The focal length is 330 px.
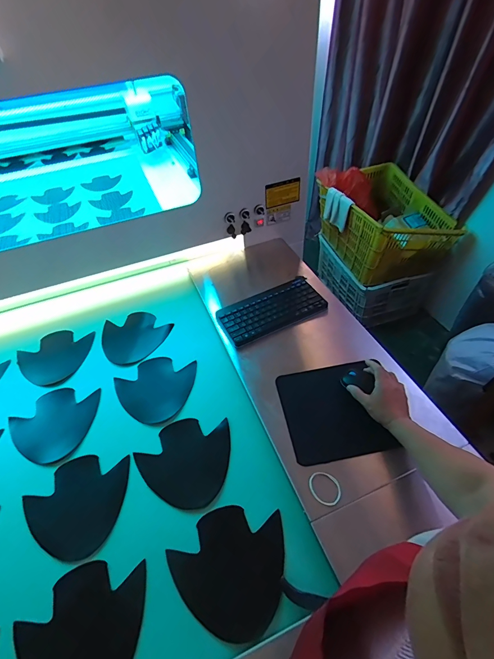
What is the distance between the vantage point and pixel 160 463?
68.5 centimetres

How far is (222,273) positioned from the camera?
45.07 inches

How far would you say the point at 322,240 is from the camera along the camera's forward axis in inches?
83.22

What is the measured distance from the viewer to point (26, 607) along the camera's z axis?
1.765 feet

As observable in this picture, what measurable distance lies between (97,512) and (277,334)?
1.781 ft

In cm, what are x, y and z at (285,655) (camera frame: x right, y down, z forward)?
(5.4, 45.3, 45.9)

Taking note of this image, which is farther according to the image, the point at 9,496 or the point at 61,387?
the point at 61,387

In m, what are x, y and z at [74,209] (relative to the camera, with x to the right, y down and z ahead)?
(-0.795, -0.551, 1.535)

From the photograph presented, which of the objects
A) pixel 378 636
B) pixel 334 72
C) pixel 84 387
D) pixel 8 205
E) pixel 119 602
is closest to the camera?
pixel 378 636

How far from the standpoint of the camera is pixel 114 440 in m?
0.728

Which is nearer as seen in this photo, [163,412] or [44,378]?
[163,412]

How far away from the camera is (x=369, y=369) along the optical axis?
0.740 m

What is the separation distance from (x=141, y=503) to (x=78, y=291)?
0.720m

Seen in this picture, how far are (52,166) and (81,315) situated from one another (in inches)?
59.06

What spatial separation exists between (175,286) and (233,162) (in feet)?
1.953

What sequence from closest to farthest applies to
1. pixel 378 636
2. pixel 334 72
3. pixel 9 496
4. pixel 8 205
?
pixel 378 636 → pixel 9 496 → pixel 8 205 → pixel 334 72

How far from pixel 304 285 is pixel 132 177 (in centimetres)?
122.5

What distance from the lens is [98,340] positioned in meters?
0.921

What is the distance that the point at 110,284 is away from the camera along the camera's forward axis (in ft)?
3.580

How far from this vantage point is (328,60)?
6.388 feet

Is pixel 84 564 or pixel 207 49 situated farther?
pixel 207 49

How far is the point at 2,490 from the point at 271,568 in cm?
54.8

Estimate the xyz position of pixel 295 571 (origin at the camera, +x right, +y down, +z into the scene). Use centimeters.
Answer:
(8.0, 40.0, 54.7)
